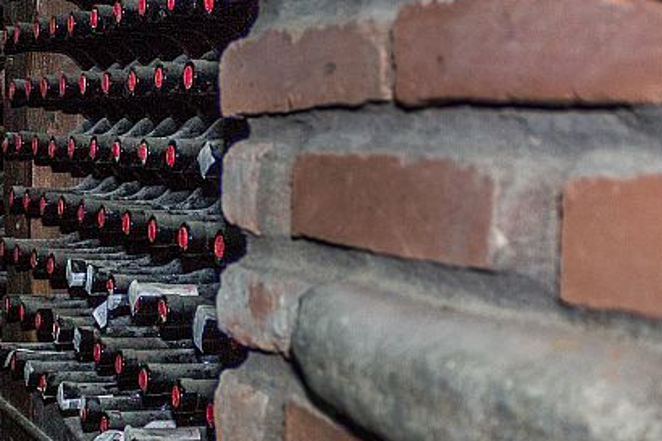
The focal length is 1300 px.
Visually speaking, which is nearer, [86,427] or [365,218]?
[365,218]

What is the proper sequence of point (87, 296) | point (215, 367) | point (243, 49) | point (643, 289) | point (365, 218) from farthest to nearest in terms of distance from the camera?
point (87, 296)
point (215, 367)
point (243, 49)
point (365, 218)
point (643, 289)

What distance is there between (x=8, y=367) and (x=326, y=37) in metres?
1.48

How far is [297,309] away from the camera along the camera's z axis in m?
1.02

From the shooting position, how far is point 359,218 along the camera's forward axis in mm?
947

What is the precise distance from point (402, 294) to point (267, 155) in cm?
25

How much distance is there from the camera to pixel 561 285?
0.75m

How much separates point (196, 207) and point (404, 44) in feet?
3.36

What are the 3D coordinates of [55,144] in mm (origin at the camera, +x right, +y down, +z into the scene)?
(-466, -128, 2159)

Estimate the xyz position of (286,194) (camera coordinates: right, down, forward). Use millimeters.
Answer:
(-37, -21, 1066)

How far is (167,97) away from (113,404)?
1.57 feet

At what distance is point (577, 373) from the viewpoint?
27.1 inches

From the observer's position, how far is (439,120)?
0.87 m

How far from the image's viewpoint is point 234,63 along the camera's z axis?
1145 mm

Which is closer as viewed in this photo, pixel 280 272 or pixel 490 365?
pixel 490 365

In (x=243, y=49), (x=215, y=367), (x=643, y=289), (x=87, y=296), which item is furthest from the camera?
(x=87, y=296)

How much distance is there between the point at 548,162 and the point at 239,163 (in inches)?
17.0

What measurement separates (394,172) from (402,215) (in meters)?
0.03

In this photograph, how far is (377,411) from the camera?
846 millimetres

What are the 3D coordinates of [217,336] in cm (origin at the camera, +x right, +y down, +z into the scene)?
(-14, 14, 161)

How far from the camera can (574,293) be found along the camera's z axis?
74 centimetres

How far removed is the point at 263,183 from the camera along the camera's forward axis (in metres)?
1.10

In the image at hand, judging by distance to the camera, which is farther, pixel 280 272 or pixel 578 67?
pixel 280 272
